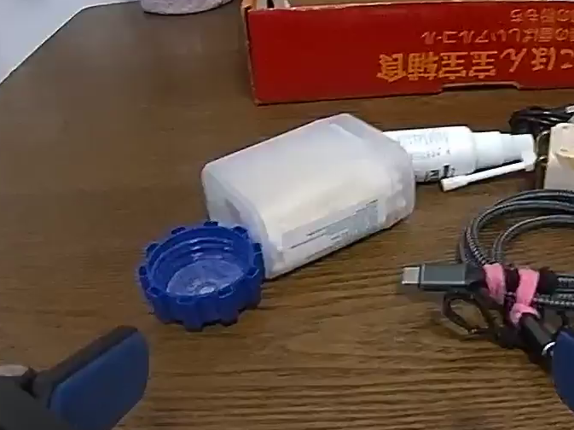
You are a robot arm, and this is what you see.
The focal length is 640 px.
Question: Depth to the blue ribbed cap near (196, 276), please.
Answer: About 26.8 centimetres

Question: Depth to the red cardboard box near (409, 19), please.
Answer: About 41.8 centimetres

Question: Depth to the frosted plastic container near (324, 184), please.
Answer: About 28.5 centimetres

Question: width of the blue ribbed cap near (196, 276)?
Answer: About 5.2 centimetres

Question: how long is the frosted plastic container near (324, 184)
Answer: About 8.9 centimetres

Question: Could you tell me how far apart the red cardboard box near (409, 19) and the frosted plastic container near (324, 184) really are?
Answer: About 17.9 centimetres

